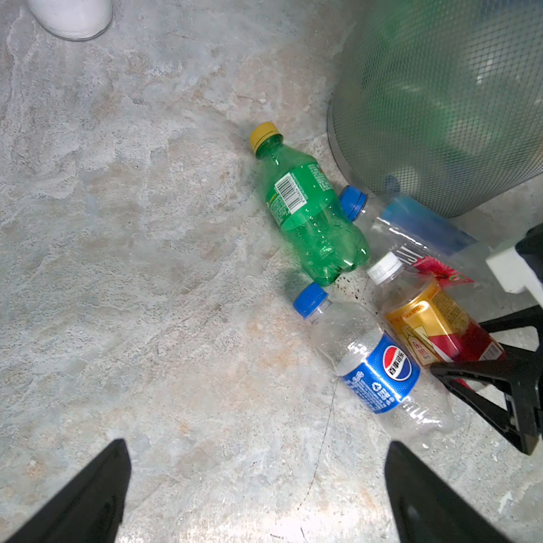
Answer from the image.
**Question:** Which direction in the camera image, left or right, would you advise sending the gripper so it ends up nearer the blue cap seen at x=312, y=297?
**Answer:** Right.

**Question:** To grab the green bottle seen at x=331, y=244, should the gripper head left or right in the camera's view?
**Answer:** Right.

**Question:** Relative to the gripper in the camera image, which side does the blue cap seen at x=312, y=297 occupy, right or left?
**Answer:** Right.

